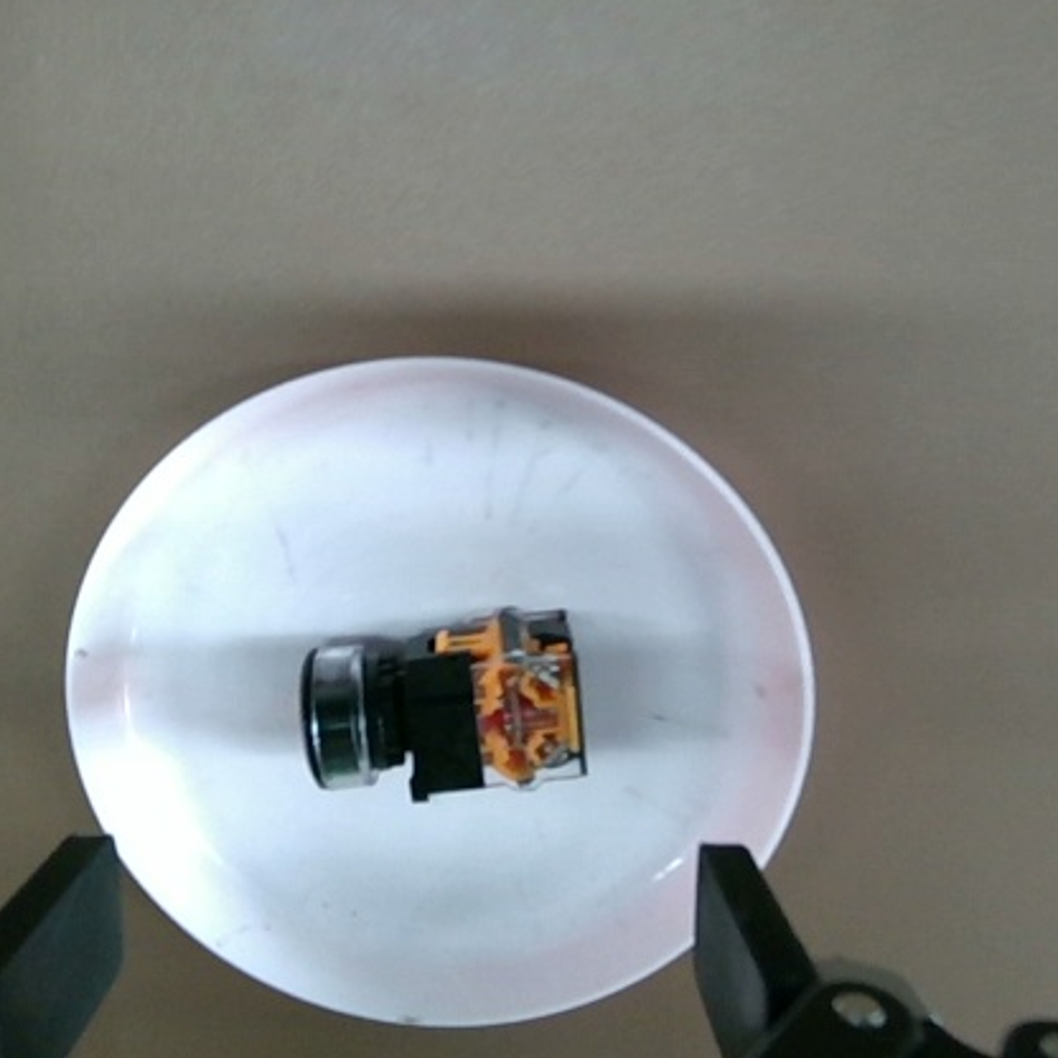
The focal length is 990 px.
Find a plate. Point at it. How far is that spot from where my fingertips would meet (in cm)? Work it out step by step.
Where the fingertips would meet: at (417, 866), depth ≈ 16.4 cm
Plate: at (387, 497), depth ≈ 24.5 cm
Forward = object depth − fingertip depth = 24.5 − 16.4 = 8.1 cm
Right of the fingertips ≈ -1.3 cm
Down from the fingertips ≈ -6.2 cm
Distance = √(forward² + right² + down²) = √(8.1² + (-1.3)² + (-6.2)²) = 10.3 cm
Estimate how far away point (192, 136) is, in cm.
22.5
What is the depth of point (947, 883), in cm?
27.6
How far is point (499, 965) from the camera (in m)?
0.28
